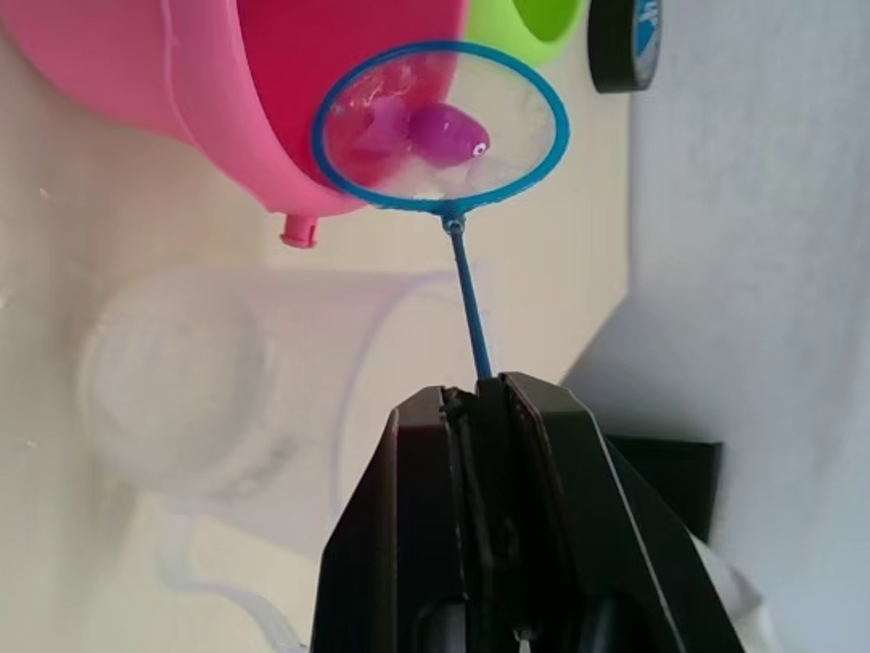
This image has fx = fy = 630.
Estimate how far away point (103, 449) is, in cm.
21.4
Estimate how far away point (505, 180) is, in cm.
18.2
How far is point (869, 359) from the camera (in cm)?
70.8
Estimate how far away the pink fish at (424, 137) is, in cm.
17.5
